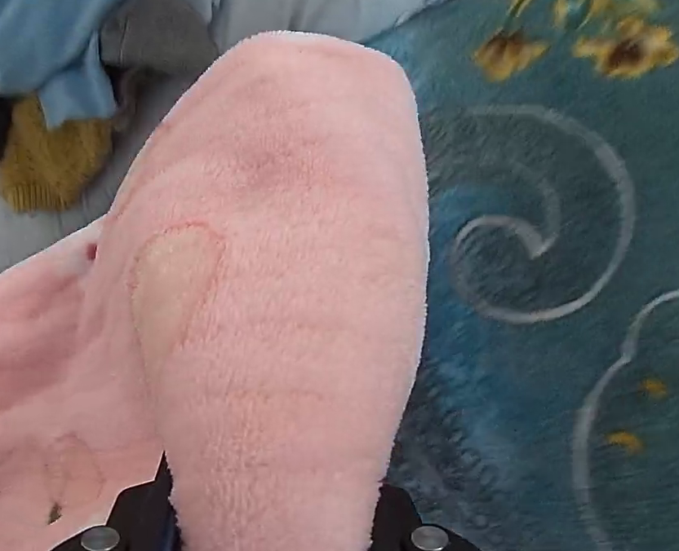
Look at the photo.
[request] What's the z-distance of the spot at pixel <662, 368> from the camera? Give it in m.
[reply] 0.130
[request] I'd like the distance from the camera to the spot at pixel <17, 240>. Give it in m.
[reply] 0.412
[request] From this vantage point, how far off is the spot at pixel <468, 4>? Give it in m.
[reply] 0.206
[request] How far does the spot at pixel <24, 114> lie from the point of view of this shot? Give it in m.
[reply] 0.308
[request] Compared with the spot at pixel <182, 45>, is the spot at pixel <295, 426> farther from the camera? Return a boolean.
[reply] false
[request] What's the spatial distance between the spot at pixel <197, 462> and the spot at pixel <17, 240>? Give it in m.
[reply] 0.436
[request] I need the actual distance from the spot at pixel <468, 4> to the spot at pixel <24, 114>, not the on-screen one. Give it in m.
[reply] 0.310
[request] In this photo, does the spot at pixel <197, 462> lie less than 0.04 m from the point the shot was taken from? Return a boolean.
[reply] false
